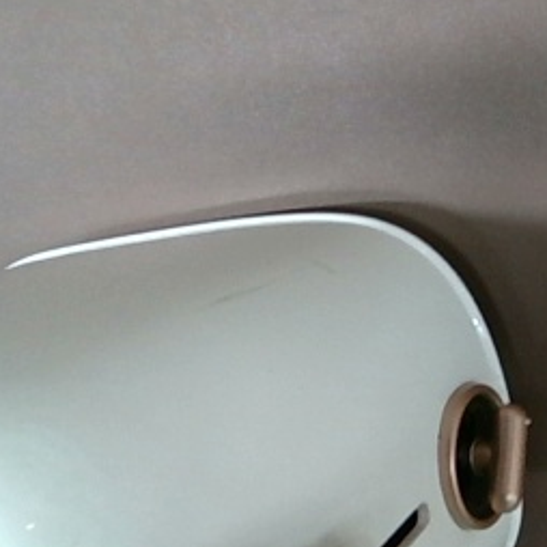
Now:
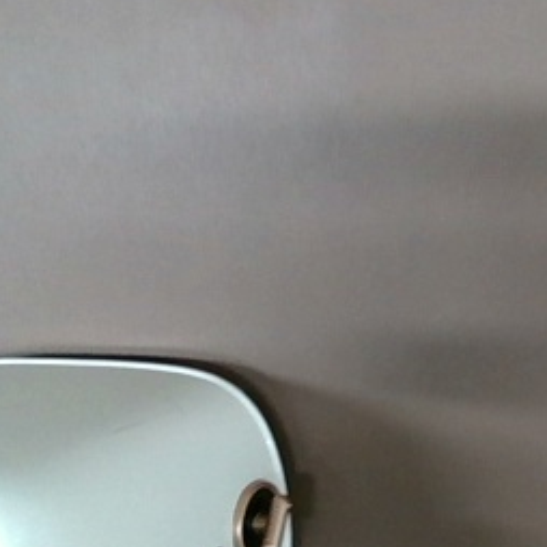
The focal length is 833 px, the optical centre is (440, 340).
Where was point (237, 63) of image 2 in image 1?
out of view
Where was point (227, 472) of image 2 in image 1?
[417, 371]
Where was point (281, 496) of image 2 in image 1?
[508, 407]
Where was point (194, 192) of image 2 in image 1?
out of view
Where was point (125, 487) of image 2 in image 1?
[245, 403]
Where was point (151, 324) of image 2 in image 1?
[261, 160]
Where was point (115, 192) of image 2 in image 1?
out of view
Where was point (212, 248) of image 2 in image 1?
[344, 4]
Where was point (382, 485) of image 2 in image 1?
out of view
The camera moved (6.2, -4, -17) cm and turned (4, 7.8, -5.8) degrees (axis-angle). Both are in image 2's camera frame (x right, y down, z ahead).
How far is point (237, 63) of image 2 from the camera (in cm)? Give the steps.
In image 1: out of view, so can't triangulate
Depth ≈ 38.3 cm
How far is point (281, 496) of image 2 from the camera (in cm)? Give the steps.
In image 1: (508, 407)
Lens distortion: small
With the camera's turn undone = (508, 407) rotated by (-4, -7.8, 5.8) degrees = (385, 467)
Parallax in x = 385 - 281 = 104 px
Pixels from centre = 385 - 440 = -55 px
Depth = (focal length · move right - pixels from centre · move ahead) / parallax = (833 · 6.2 - (-55) · (-17)) / 104 = (5164.6 - 935) / 104 = 4229.6 / 104 = 40.7 cm
